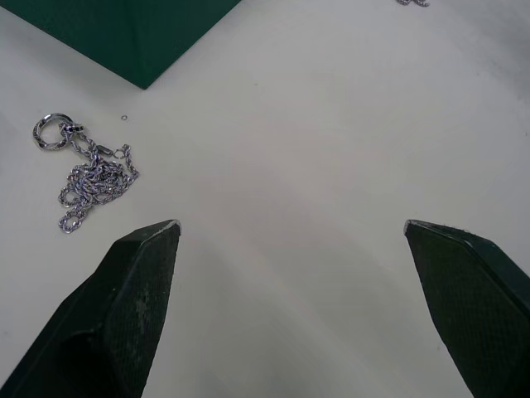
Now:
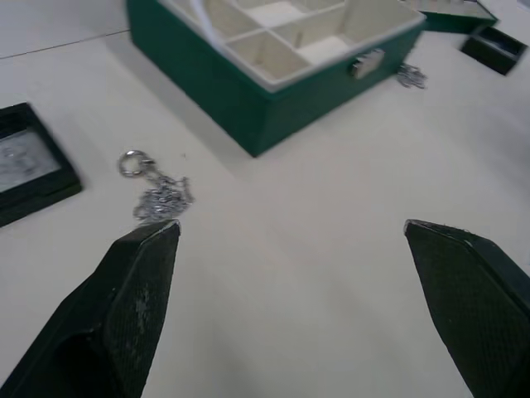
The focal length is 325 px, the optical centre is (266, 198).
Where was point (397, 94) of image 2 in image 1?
[393, 16]
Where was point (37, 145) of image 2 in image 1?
out of view
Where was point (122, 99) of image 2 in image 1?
[34, 45]
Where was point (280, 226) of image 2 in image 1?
[251, 199]
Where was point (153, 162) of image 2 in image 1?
[81, 129]
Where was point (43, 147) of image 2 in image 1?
out of view
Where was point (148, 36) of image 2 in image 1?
out of view
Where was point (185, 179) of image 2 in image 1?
[126, 148]
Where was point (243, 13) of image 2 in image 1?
out of view
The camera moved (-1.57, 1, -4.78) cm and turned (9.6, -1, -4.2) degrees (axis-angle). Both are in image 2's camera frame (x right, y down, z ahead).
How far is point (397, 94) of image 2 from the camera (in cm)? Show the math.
In image 1: (393, 16)
Lens distortion: small
Corrected for the turn = (393, 16) rotated by (-9.6, 1, 4.2) degrees = (400, 90)
Parallax in y = 90 - 94 = -4 px, too small to triangulate
Depth ≈ 33.7 cm
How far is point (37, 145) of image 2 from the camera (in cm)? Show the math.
In image 1: out of view, so can't triangulate
Depth ≈ 20.4 cm
